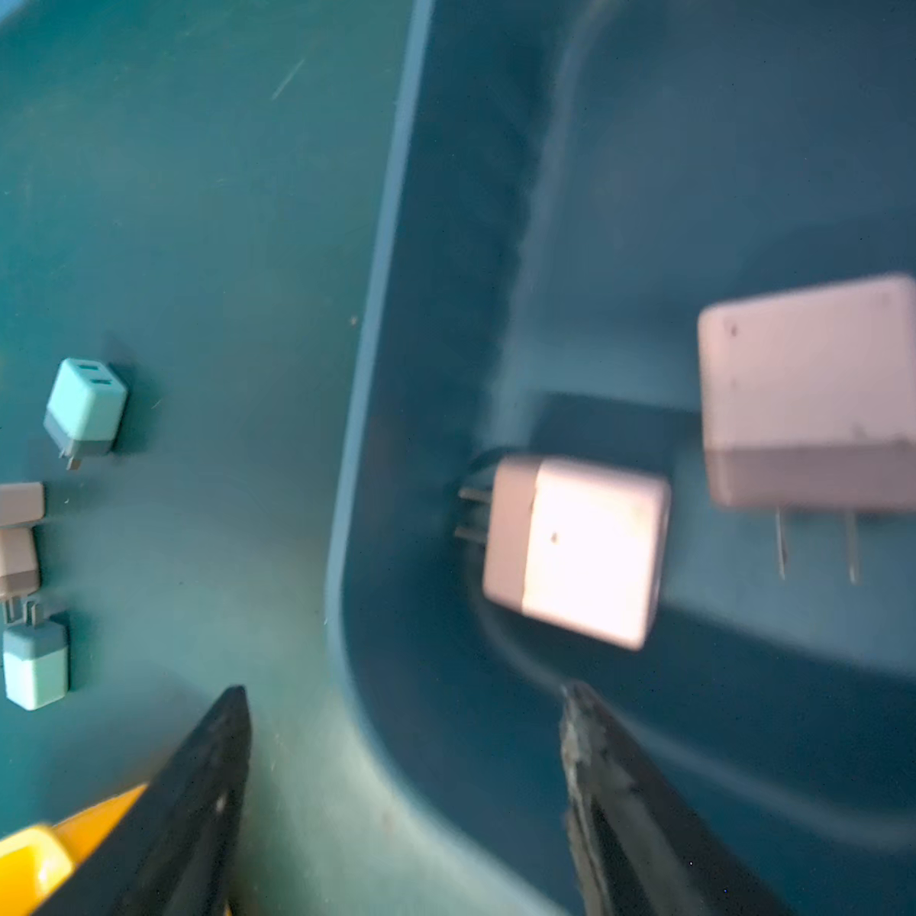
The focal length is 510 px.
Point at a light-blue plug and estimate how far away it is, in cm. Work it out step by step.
Location: (85, 402)
Opposite edges: (47, 406), (119, 424)
Size in the image = sqrt((119 - 47)^2 + (424 - 406)^2) = 74 px
Actual size ≈ 4.4 cm
Distance from the camera = focal length * actual size / size in the image = 510 * 4.4 / 74 = 30.3 cm
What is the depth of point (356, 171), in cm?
22.1
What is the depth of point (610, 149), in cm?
16.2
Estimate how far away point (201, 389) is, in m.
0.278
